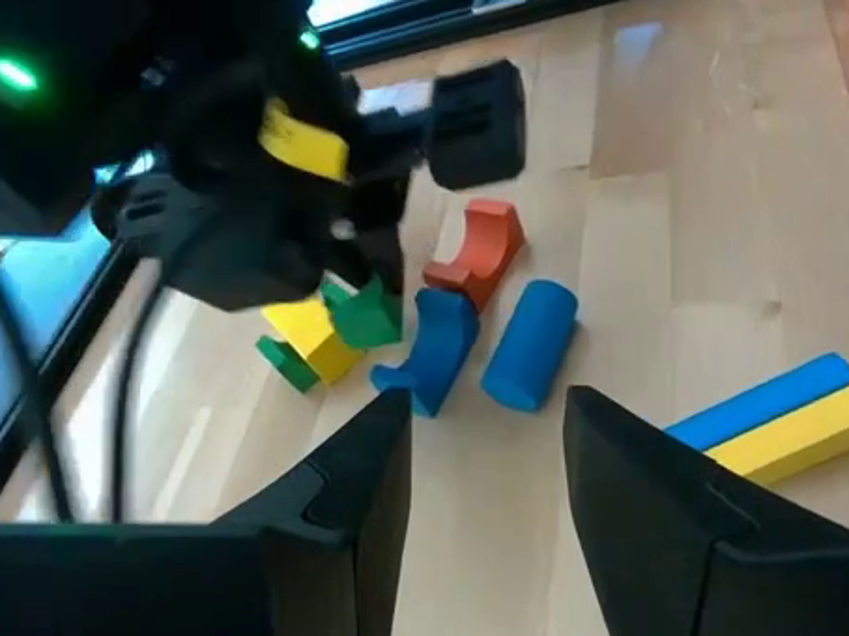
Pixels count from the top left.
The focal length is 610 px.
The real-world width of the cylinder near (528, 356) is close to 3.0 centimetres.
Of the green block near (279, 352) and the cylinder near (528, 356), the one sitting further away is the green block.
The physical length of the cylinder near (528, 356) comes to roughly 6.5 centimetres.
